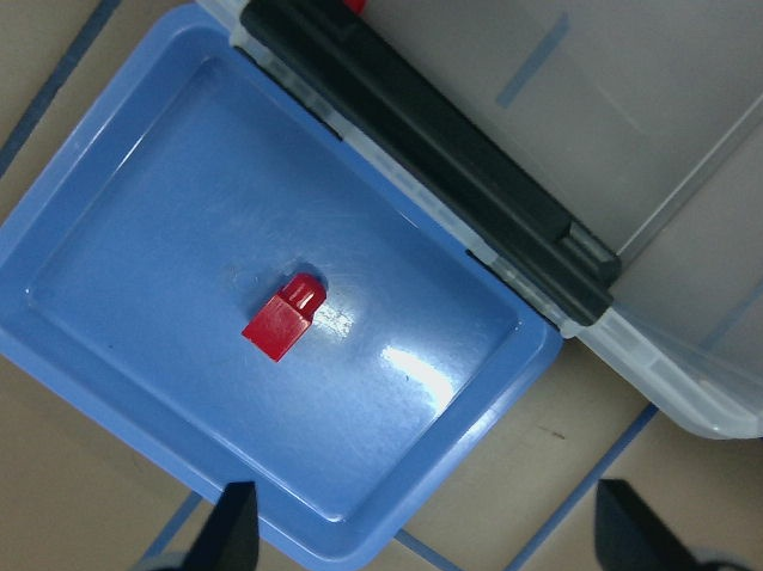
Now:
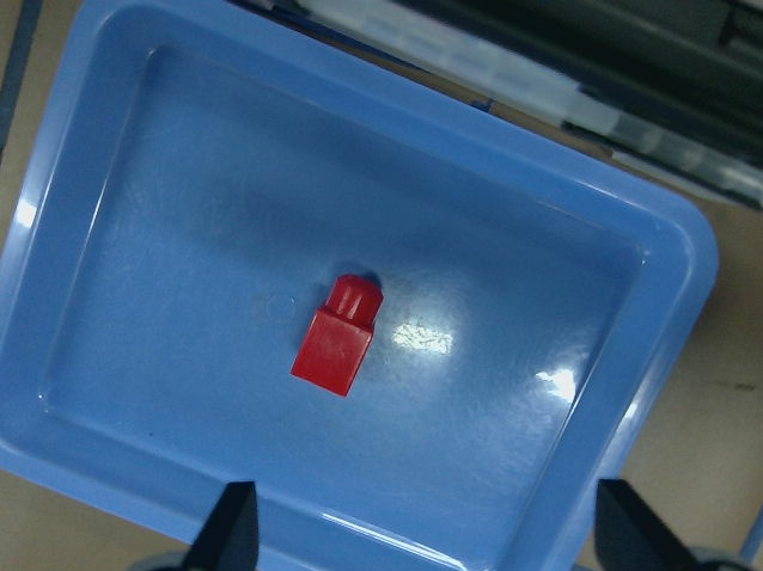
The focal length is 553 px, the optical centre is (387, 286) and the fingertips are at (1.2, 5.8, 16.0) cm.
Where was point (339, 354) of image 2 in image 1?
[281, 330]
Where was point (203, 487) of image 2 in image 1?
[141, 398]
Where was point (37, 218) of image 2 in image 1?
[87, 145]
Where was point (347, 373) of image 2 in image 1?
[283, 345]
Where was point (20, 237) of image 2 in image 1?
[68, 155]
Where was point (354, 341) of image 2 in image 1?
[296, 324]
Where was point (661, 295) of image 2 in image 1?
[519, 356]
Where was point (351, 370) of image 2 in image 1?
[286, 344]
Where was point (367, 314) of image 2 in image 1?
[311, 308]
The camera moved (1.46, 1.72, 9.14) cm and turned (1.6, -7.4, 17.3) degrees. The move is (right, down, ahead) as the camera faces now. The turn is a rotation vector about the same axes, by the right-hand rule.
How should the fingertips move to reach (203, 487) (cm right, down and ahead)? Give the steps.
Same point in image 1: (141, 398)
Lens distortion: small
Corrected for the turn = (141, 398) rotated by (-1.6, 7.4, -17.3) degrees = (264, 464)
Parallax in x = 264 - 203 = 61 px
Pixels from centre = 264 - 387 = -123 px
Depth = (focal length * move right - pixels from centre * move ahead) / parallax = (553 * 1.46 - (-123) * 9.14) / 61 = (807.38 - (-1124.22)) / 61 = 1931.6 / 61 = 31.7 cm
Right of the camera = (x - centre x) * depth / focal length = (203 - 387) * 31.7 / 553 = -10.5 cm
Down from the camera = (y - centre y) * depth / focal length = (487 - 286) * 31.7 / 553 = 11.5 cm
From the fingertips = (right, down, depth) - fingertips = (-10.5, 11.5, 31.7) - (1.2, 5.8, 16.0) = (-11.7, 5.7, 15.7) cm
Between the fingers? no
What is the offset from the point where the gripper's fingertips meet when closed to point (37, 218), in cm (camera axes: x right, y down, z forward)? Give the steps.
Same point in image 1: (87, 145)
Lens distortion: small
Corrected for the turn = (87, 145) rotated by (-1.6, 7.4, -17.3) degrees = (150, 248)
Parallax in x = 150 - 37 = 113 px
Pixels from centre = 150 - 387 = -237 px
Depth = (focal length * move right - pixels from centre * move ahead) / parallax = (553 * 1.46 - (-237) * 9.14) / 113 = (807.38 - (-2166.18)) / 113 = 2973.56 / 113 = 26.3 cm
Right of the camera = (x - centre x) * depth / focal length = (37 - 387) * 26.3 / 553 = -16.6 cm
Down from the camera = (y - centre y) * depth / focal length = (218 - 286) * 26.3 / 553 = -3.2 cm
From the fingertips = (right, down, depth) - fingertips = (-16.6, -3.2, 26.3) - (1.2, 5.8, 16.0) = (-17.8, -9.0, 10.3) cm
Between the fingers? no
